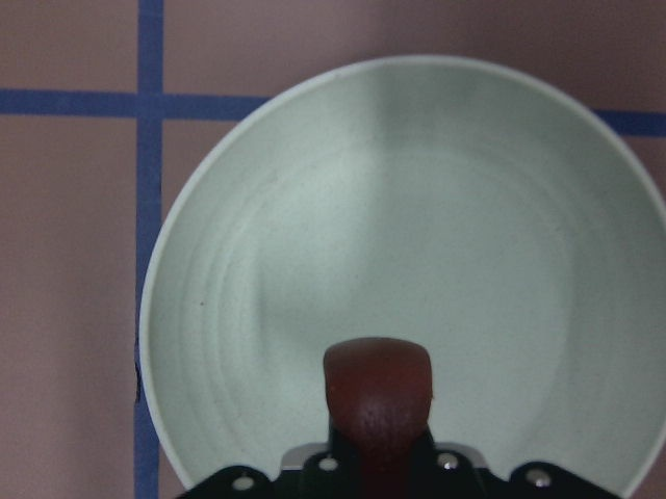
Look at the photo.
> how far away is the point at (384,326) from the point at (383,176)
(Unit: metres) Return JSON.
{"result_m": 0.060}
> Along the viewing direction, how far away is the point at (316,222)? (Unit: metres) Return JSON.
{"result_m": 0.188}
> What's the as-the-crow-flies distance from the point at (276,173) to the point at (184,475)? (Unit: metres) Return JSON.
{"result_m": 0.115}
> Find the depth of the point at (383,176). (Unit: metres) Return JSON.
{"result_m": 0.188}
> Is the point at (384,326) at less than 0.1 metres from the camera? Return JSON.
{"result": false}
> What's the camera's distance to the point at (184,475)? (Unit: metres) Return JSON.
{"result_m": 0.172}
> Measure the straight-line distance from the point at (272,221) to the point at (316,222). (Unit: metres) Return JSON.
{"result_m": 0.017}
